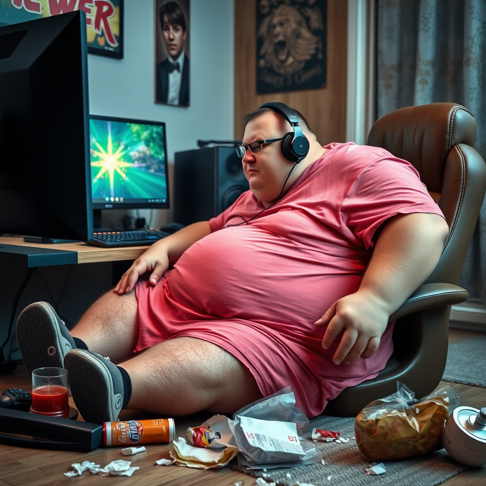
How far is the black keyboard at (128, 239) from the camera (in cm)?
182.4
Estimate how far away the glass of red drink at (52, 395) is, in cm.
127.1
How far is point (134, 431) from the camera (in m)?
1.23
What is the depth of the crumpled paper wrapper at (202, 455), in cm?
117.1
